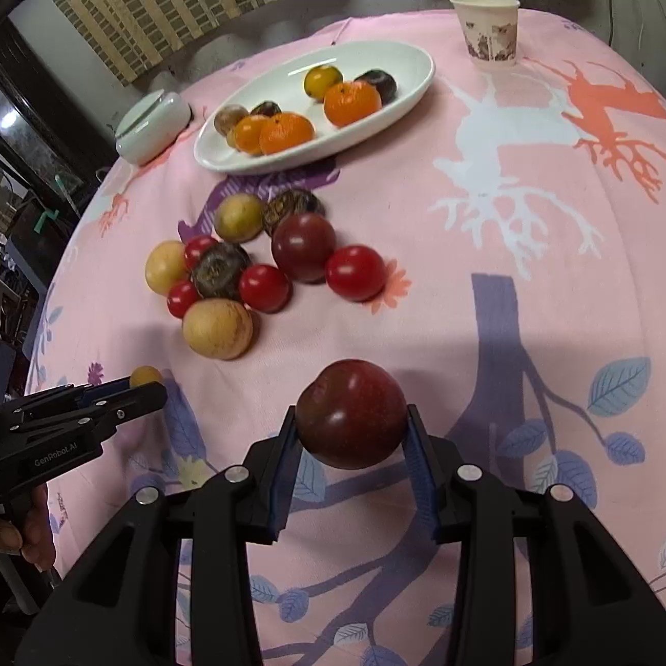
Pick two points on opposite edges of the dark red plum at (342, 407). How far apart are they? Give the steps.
Real size ≈ 3.7 cm
Edges: (313, 381), (392, 452)
Size in pixels = √((392 − 313)² + (452 − 381)²) = 106 px
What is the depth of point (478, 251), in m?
0.162
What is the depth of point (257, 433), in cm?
16.8
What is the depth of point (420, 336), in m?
0.158
